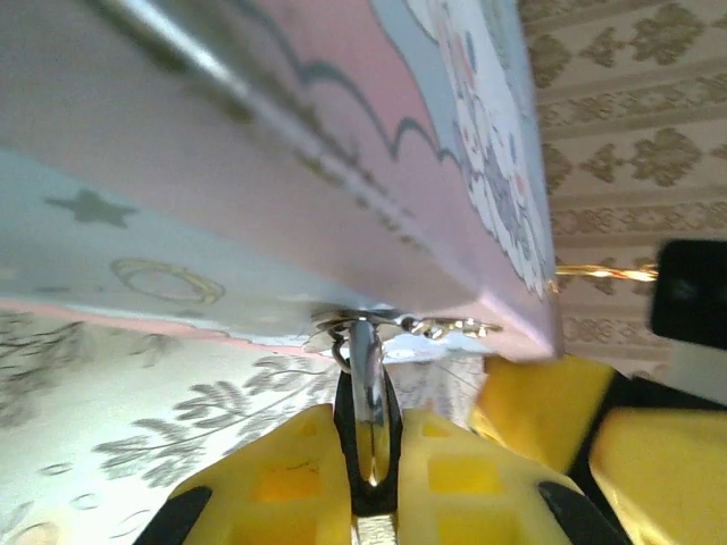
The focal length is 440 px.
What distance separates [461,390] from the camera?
1.155ft

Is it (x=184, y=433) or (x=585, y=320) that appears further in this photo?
(x=585, y=320)

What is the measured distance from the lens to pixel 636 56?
525mm

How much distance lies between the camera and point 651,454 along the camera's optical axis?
0.322 ft

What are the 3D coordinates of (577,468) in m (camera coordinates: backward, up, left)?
(-0.156, -0.069, -0.075)

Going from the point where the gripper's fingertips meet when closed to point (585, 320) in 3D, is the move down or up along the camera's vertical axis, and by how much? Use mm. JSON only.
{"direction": "down", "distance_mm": 27}

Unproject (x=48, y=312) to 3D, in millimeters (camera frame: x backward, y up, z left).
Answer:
(-94, -8, 68)

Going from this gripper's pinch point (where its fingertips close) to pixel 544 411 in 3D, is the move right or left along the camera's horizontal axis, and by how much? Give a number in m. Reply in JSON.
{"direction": "right", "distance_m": 0.061}

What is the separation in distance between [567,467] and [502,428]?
27mm

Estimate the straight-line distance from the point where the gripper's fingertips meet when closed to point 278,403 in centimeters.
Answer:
7.8

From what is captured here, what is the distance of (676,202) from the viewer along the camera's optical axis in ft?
1.696

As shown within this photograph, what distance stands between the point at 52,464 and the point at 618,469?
12.6 cm

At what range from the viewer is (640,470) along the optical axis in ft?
0.320

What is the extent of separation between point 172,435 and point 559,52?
0.629 metres

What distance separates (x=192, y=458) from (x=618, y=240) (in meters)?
0.564

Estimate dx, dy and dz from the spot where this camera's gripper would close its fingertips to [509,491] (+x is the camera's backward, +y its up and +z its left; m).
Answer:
(0.032, 0.004, -0.018)

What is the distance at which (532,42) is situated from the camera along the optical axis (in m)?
0.581

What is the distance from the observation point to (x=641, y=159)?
20.90 inches

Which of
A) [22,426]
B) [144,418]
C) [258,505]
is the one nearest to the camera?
[258,505]

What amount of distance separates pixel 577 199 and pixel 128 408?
579 mm

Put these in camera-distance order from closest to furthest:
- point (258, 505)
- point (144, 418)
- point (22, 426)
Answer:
1. point (258, 505)
2. point (22, 426)
3. point (144, 418)

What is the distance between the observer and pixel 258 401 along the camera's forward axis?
153 mm

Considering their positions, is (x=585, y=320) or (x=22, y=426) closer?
(x=22, y=426)

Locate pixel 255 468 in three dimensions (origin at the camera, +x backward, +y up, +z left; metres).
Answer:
(-0.070, -0.031, 0.018)

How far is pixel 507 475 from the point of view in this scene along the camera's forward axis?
6.5 cm

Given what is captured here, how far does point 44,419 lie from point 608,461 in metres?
0.126
